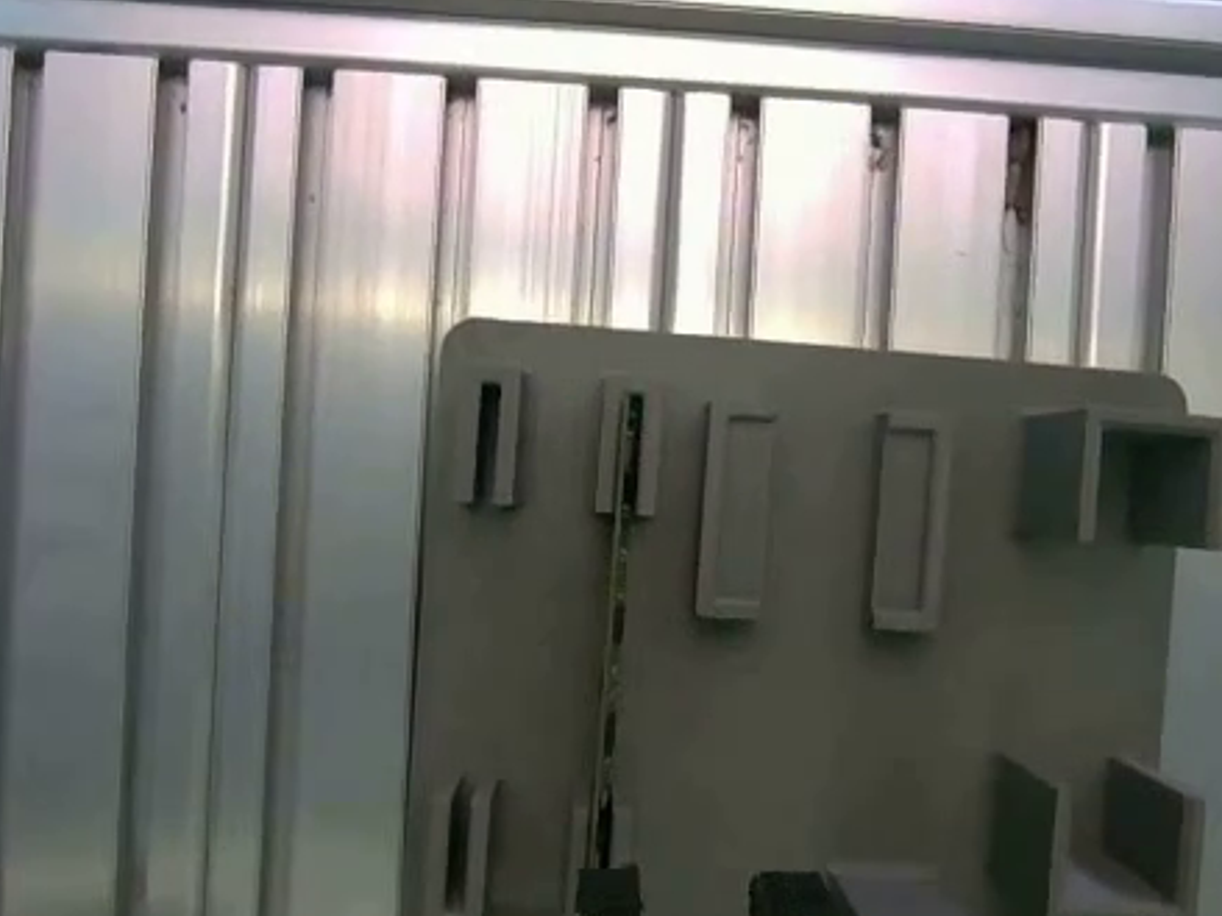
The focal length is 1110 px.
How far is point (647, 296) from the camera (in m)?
0.308
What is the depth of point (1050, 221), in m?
0.311
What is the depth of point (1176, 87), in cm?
31.1
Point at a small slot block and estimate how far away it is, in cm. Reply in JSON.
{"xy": [741, 432], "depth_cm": 29.3}
